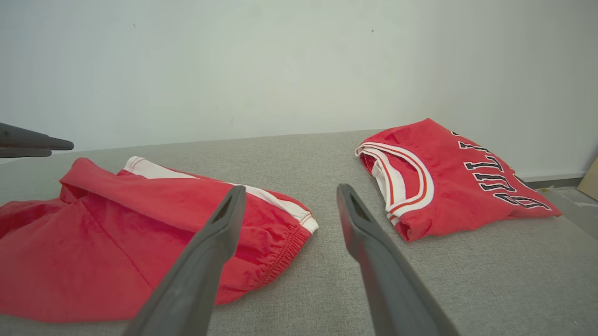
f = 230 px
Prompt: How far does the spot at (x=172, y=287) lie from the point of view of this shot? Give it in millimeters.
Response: 62 millimeters

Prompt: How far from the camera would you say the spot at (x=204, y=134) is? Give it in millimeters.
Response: 661 millimeters

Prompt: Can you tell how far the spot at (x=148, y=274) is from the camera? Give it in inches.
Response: 7.7 inches

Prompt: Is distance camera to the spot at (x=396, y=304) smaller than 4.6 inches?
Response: yes

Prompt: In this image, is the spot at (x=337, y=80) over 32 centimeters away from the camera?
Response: yes

